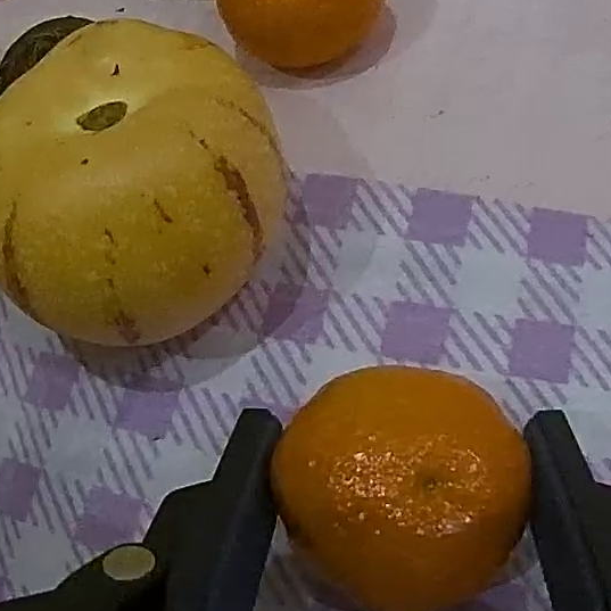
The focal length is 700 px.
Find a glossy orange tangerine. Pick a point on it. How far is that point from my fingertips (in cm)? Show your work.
Where the fingertips would meet: at (405, 443), depth ≈ 12.9 cm
Glossy orange tangerine: at (402, 492), depth ≈ 9.5 cm
Ahead = object depth - fingertip depth = 9.5 - 12.9 = -3.4 cm
Right of the fingertips ≈ -0.1 cm
Down from the fingertips ≈ -0.2 cm
Straight-line distance = √(ahead² + right² + down²) = √((-3.4)² + (-0.1)² + (-0.2)²) = 3.4 cm
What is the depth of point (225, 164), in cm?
11.2
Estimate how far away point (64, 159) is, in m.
0.11
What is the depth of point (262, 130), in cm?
12.4
